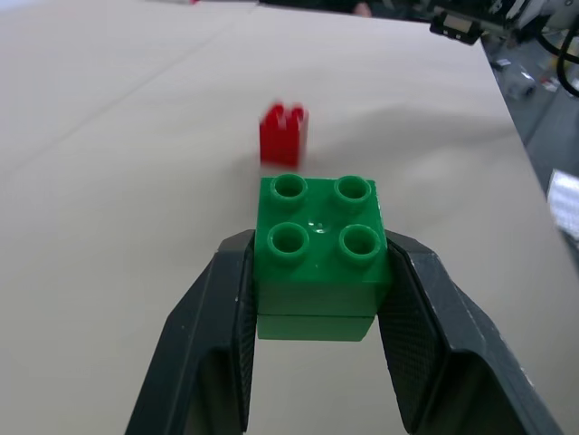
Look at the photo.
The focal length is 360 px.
As for pixel (x=354, y=143) and pixel (x=362, y=325), the farther away is pixel (x=354, y=143).
Pixel (x=491, y=333) appears at a camera distance of 6.1 cm.
Of pixel (x=237, y=277) and pixel (x=324, y=148), the shallower in depth is pixel (x=237, y=277).
Pixel (x=166, y=343) lies at roughly 6.2 cm from the camera.
Measured from the camera, pixel (x=277, y=309) is 8.9 cm away.
